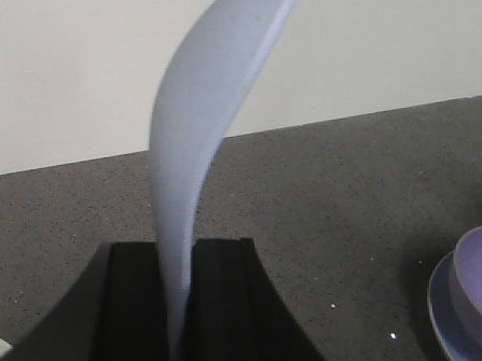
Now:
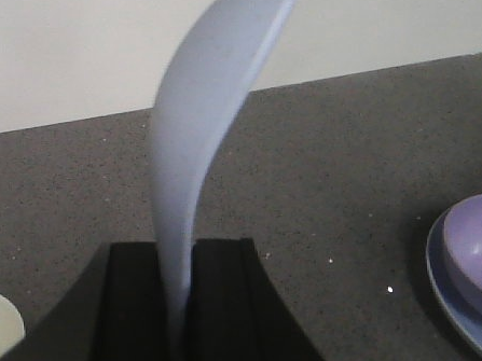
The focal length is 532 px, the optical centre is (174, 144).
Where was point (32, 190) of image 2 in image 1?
[35, 232]
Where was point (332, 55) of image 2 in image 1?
[331, 98]
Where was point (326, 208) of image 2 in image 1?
[327, 251]
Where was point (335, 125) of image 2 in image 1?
[336, 167]
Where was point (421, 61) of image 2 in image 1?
[418, 105]
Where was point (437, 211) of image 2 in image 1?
[438, 255]
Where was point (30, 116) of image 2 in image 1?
[35, 158]
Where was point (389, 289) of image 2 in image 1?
[392, 335]
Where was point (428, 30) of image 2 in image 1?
[425, 74]
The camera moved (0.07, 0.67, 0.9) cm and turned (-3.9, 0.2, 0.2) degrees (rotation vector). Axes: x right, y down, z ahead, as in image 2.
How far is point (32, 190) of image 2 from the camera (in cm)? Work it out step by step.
In image 1: (35, 232)
Lens distortion: small
Corrected for the turn = (35, 232) rotated by (3.9, -0.2, -0.2) degrees = (35, 196)
Shift in y = 196 - 190 = 6 px, too small to triangulate
Depth ≈ 58.3 cm
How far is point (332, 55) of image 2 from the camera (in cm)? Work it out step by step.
In image 1: (331, 98)
Lens distortion: small
Corrected for the turn = (331, 98) rotated by (3.9, -0.2, -0.2) degrees = (330, 61)
Shift in y = 61 - 55 = 6 px, too small to triangulate
Depth ≈ 72.9 cm
